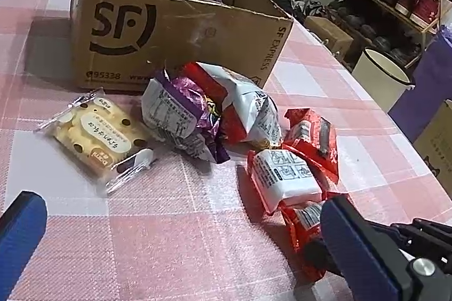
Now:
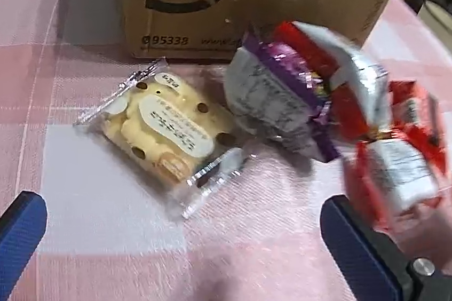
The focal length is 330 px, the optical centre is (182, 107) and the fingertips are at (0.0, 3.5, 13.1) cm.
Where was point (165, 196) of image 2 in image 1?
[96, 180]
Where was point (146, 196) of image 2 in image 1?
[83, 180]
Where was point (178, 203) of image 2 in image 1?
[105, 184]
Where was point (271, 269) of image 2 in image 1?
[175, 237]
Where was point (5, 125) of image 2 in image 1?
out of view
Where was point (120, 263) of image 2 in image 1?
[61, 223]
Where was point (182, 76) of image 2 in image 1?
[114, 101]
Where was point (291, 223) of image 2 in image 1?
[191, 206]
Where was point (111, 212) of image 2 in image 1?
[57, 188]
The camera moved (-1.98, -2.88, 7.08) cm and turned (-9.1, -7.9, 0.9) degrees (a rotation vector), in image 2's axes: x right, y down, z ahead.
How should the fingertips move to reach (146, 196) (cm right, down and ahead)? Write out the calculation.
Same point in image 1: (83, 180)
Lens distortion: small
With the camera's turn undone = (83, 180) rotated by (9.1, 7.9, -0.9) degrees = (133, 126)
Disparity in y = 126 - 196 = -70 px
Pixels from centre = 126 - 107 = 19 px
Depth = (focal length × move down - pixels from centre × move ahead) / disparity = (330 × (-2.88) - 19 × 7.08) / (-70) = (-950.4 - 134.52) / (-70) = -1084.92 / (-70) = 15.5 cm
Right of the camera = (x - centre x) × depth / focal length = (146 - 182) × 15.5 / 330 = -1.7 cm
Down from the camera = (y - centre y) × depth / focal length = (196 - 107) × 15.5 / 330 = 4.2 cm
Offset = (right, down, depth) - fingertips = (-1.7, 4.2, 15.5) - (0.0, 3.5, 13.1) = (-1.7, 0.7, 2.4) cm
If I closed now, would that point be between the fingertips? no
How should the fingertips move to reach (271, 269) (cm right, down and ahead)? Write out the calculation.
Same point in image 1: (175, 237)
Lens distortion: too large to triangulate
Depth by eye ≈ 14.4 cm
Right of the camera ≈ 4.4 cm
Down from the camera ≈ 8.0 cm
Offset = (right, down, depth) - fingertips = (4.4, 8.0, 14.4) - (0.0, 3.5, 13.1) = (4.4, 4.5, 1.3) cm
If I closed now, would that point be between the fingertips? no
